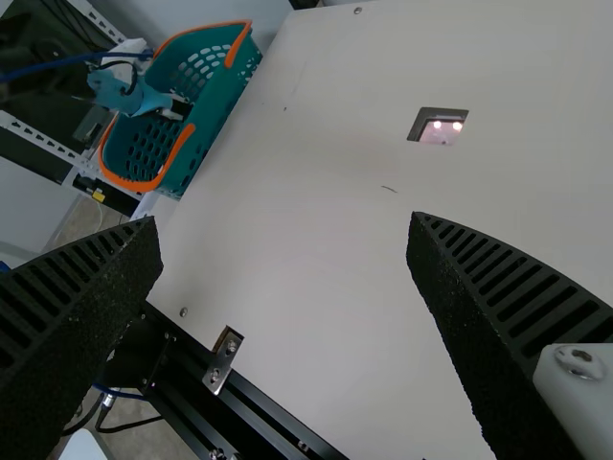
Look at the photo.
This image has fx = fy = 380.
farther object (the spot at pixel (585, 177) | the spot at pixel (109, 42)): spot at pixel (109, 42)
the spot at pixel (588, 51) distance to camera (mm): 400
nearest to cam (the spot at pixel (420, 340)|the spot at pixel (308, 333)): spot at pixel (420, 340)
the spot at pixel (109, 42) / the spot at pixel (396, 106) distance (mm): 1028
